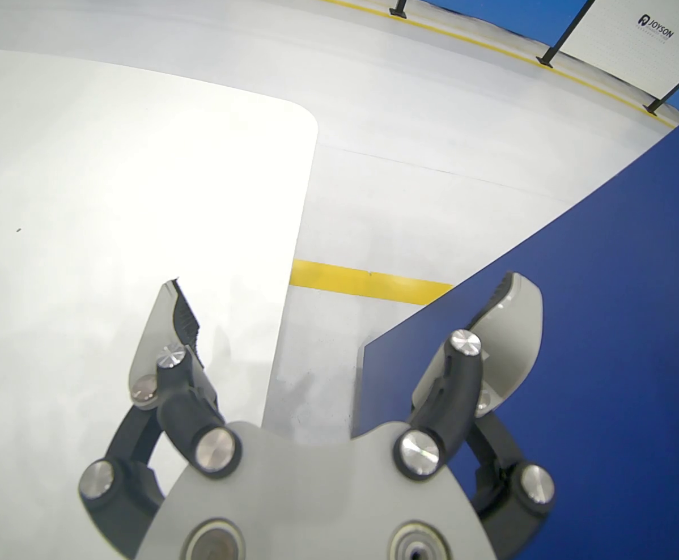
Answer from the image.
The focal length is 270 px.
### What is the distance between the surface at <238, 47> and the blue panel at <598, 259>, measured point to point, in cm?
They're about 191.4 centimeters apart.

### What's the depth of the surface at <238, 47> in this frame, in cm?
I'd estimate 138.8 centimeters.

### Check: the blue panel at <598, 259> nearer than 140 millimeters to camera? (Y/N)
N

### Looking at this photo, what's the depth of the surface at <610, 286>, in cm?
Somewhere near 17.8 centimeters.

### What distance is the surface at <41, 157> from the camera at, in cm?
22.8 centimeters from the camera.

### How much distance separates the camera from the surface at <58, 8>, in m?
Close to 1.275 meters.

